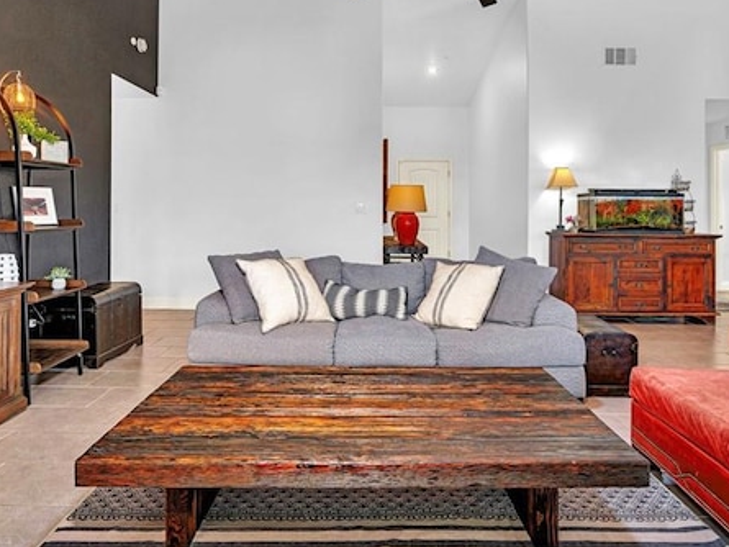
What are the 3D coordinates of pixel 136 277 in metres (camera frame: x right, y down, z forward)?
(-2.46, 0.04, 6.60)

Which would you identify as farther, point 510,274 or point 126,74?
point 126,74

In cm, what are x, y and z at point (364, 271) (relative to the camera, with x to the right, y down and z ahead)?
(-1, -2, 400)

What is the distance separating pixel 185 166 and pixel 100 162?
1.38 meters

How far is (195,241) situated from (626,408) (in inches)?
178

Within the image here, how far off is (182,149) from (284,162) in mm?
1092

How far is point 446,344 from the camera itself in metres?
3.38

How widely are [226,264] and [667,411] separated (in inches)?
93.0

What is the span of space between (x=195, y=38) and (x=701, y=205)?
5.62 metres

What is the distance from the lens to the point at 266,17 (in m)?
6.44

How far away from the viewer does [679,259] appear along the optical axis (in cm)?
640

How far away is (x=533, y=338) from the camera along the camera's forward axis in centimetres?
343

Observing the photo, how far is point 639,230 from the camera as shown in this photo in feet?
21.3

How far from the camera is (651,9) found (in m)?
6.77

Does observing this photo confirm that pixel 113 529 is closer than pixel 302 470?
No

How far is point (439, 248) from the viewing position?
1139 centimetres

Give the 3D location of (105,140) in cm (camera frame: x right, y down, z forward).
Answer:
(-227, -117, 528)

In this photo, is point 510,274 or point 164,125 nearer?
point 510,274

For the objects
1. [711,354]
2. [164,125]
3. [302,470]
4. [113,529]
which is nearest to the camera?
[302,470]

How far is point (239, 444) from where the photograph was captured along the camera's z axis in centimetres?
179

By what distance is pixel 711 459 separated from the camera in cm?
219

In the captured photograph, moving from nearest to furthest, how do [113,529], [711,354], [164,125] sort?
[113,529] → [711,354] → [164,125]

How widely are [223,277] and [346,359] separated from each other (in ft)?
3.02
